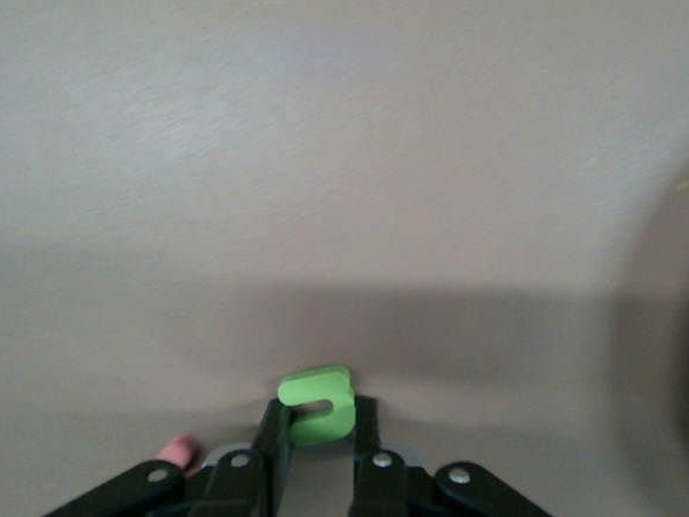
(1) How far does the spot at pixel (163, 392) lie from the point of view of this shot?
Solution: 15.8 centimetres
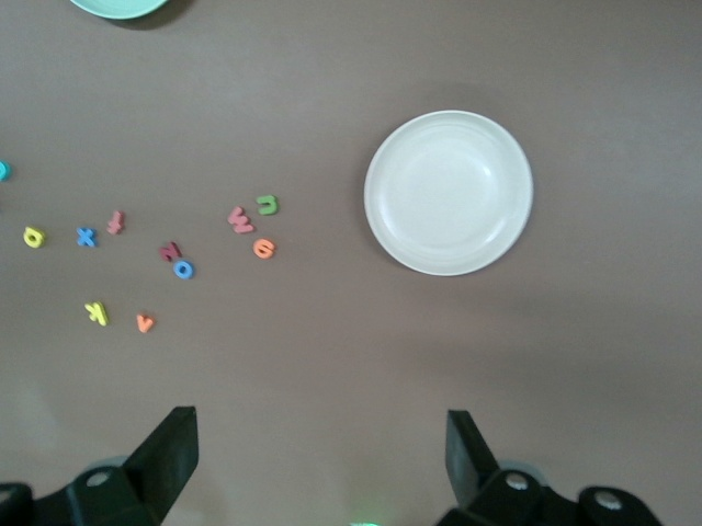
(2) How far does the spot at pixel (178, 50) lie from the point of view of this shot?
Solution: 53.2 centimetres
